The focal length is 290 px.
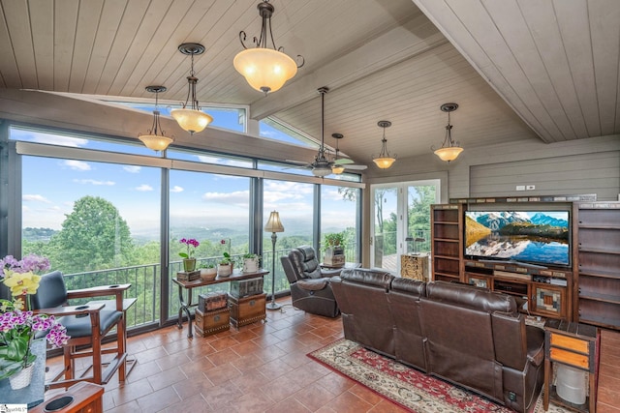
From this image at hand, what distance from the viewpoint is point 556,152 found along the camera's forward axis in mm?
4598

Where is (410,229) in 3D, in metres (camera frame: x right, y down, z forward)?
(2.24, 0.52, 6.45)

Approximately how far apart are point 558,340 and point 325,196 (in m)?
4.55

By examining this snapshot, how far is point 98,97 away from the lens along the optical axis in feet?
11.9

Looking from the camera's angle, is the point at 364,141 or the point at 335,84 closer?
the point at 335,84

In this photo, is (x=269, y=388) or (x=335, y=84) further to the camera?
(x=335, y=84)

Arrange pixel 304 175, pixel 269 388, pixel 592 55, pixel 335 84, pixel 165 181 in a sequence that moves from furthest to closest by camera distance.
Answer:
pixel 304 175 → pixel 165 181 → pixel 335 84 → pixel 269 388 → pixel 592 55

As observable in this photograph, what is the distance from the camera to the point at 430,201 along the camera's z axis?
241 inches

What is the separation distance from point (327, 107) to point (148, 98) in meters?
2.66

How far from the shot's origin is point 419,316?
2.60 m

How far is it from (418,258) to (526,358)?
375 centimetres

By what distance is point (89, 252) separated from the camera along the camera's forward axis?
11.8 feet

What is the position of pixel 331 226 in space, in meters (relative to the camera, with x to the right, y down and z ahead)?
(0.49, 0.46, 6.48)

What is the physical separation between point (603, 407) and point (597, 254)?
2.77 m

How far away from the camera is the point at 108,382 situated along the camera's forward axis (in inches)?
109

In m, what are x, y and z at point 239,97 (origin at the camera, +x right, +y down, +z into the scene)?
(-1.05, -1.64, 4.32)

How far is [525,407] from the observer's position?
7.32 feet

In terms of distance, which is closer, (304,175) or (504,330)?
(504,330)

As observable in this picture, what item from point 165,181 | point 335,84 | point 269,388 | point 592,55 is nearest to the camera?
point 592,55

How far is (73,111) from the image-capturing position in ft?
11.3

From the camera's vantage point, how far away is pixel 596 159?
170 inches

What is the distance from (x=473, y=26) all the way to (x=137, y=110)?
3954 mm

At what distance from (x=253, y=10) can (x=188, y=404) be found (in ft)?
10.7
